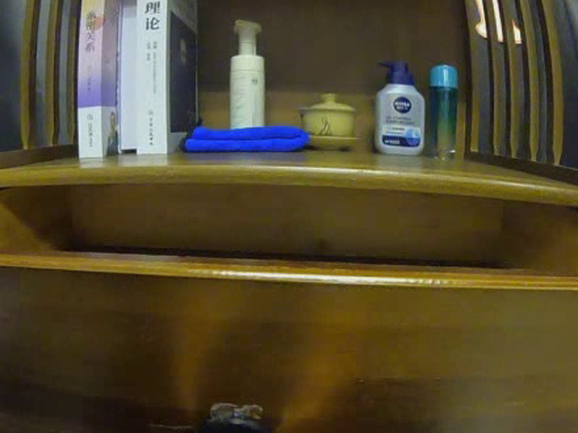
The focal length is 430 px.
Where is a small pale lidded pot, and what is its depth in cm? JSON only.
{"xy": [330, 121], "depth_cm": 48.3}
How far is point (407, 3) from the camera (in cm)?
47.2
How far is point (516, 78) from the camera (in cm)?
36.2
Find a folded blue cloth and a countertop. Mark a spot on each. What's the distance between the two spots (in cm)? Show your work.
Folded blue cloth: at (246, 138), depth ≈ 44.4 cm
Countertop: at (296, 171), depth ≈ 27.7 cm
Difference in the image plane ≈ 9.7 cm
Depth difference = 44.4 - 27.7 = 16.7 cm
Distance = √(difference in the image plane² + depth difference²) = √(9.7² + 16.7²) = 19.3 cm
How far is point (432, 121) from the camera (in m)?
0.48
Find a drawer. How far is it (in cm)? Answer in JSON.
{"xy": [283, 365], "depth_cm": 13.9}
